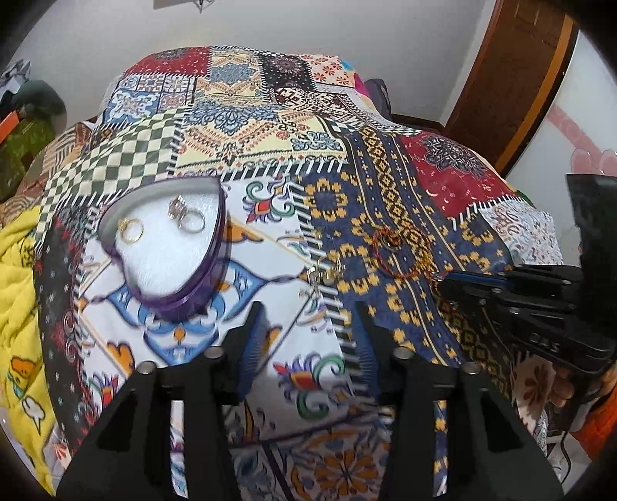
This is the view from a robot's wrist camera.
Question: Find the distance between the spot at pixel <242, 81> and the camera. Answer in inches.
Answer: 18.1 in, roughly.

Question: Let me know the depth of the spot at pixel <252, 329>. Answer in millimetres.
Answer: Depth: 96 mm.

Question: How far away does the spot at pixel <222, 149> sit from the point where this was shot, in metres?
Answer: About 0.204 m.

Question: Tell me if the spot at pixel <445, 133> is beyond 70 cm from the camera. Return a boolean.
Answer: True

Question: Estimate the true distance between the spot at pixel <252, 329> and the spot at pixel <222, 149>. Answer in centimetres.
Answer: Looks like 17.9 cm.

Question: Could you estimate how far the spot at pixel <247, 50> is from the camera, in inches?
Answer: It's roughly 20.3 in from the lens.

